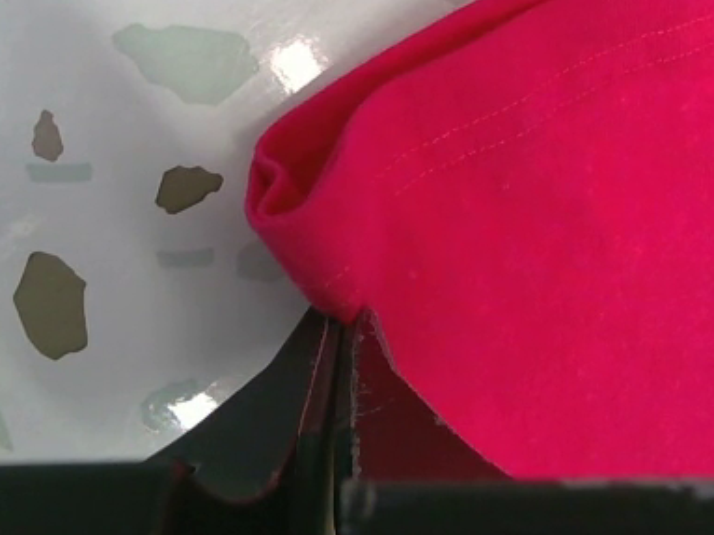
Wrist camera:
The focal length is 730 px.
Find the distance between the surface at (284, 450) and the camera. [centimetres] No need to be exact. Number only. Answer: 8
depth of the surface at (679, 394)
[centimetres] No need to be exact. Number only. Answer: 18
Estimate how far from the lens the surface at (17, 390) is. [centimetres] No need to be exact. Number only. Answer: 14
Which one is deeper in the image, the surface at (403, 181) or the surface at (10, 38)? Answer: surface at (403, 181)
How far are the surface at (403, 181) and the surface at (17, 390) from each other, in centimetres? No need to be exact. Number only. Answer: 8
